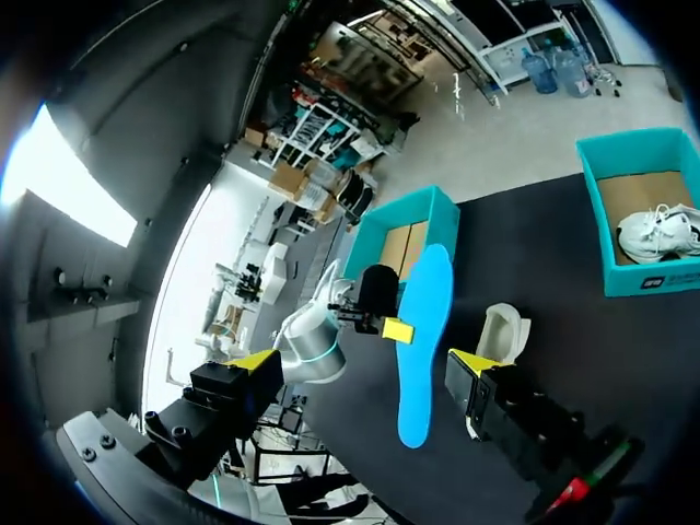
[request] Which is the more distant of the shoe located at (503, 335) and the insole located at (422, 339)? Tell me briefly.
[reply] The shoe is the farther one.
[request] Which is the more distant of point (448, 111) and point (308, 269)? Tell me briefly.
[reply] Point (448, 111) is the farther one.
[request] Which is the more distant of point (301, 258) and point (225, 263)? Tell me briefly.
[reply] Point (225, 263) is the farther one.
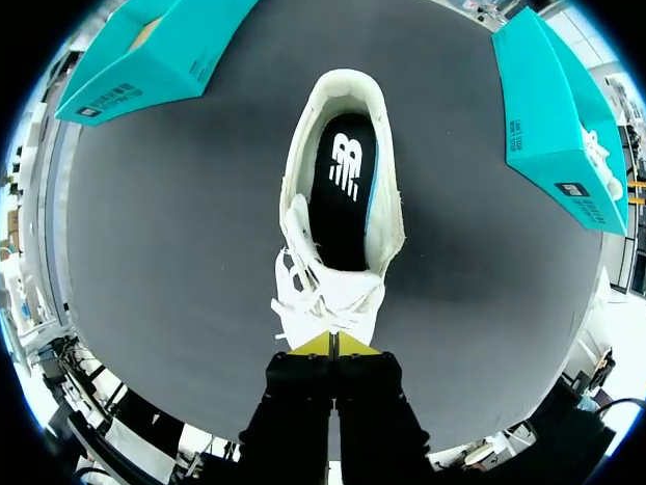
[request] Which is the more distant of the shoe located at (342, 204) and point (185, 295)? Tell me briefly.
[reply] Point (185, 295) is the farther one.
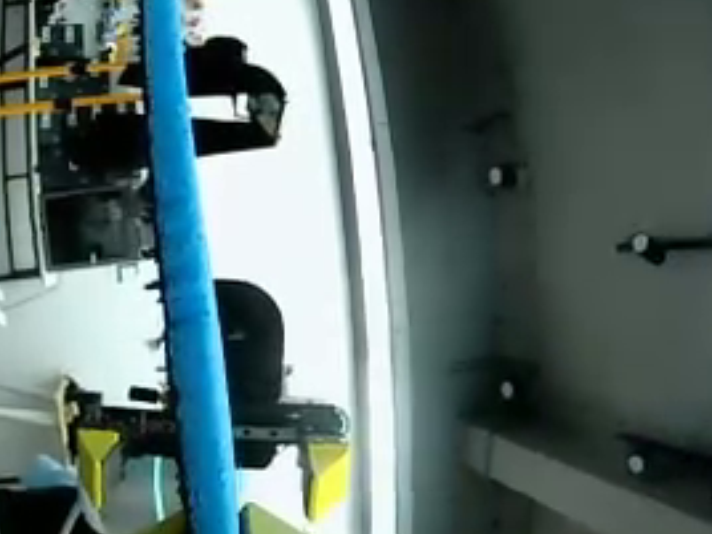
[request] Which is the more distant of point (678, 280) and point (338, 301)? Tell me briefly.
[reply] Point (338, 301) is the farther one.
